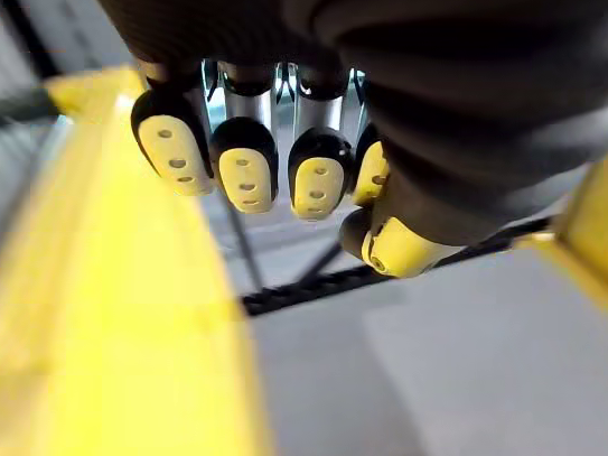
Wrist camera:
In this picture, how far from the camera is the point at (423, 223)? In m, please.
0.082
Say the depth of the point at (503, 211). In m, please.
0.071
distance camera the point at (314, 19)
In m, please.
0.062
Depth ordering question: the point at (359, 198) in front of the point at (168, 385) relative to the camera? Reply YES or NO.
YES
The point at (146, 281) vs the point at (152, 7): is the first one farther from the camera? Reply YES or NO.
YES
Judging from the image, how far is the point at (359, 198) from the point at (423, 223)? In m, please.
0.038
